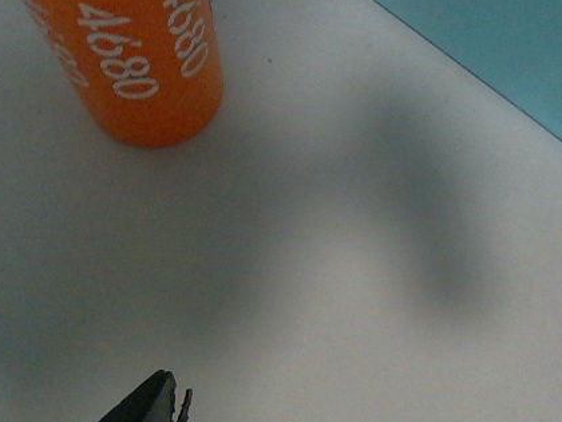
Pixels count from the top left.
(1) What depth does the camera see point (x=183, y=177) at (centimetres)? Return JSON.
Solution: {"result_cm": 18.2}
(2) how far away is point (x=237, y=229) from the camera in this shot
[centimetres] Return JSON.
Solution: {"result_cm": 17.6}
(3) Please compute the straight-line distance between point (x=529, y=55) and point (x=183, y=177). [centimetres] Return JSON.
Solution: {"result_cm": 11.7}
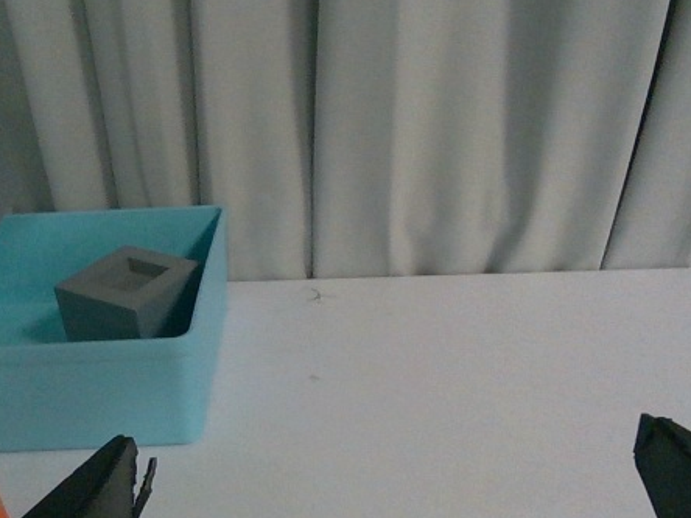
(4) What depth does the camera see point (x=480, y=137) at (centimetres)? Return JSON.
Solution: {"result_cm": 62.4}
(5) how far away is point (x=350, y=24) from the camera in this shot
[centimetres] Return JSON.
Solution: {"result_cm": 54.4}
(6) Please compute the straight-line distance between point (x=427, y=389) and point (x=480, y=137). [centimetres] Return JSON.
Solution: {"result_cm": 25.8}
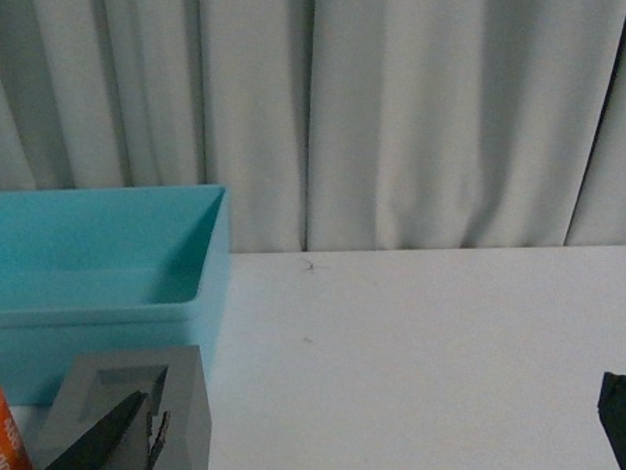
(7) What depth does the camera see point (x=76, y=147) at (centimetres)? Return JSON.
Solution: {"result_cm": 60.9}
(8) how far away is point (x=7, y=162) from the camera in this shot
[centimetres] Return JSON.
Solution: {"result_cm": 62.7}
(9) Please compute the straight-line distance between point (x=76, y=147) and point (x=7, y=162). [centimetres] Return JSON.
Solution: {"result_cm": 9.0}
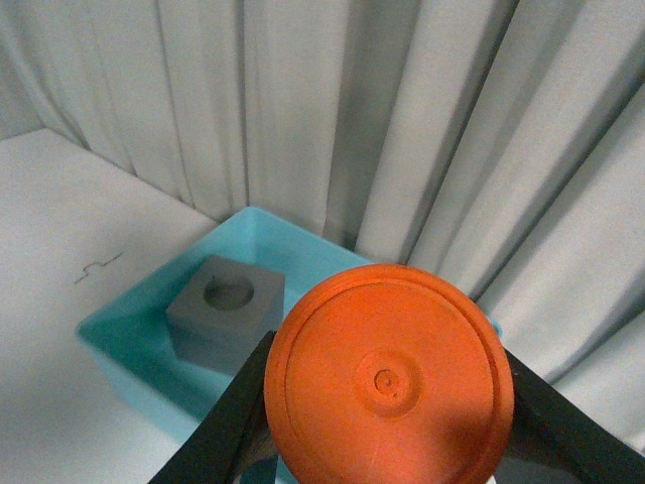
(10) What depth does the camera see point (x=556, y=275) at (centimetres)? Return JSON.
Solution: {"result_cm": 36.0}
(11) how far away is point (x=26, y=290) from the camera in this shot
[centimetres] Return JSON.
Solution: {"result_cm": 47.8}
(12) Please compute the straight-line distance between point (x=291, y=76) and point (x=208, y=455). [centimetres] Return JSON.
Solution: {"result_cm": 37.4}
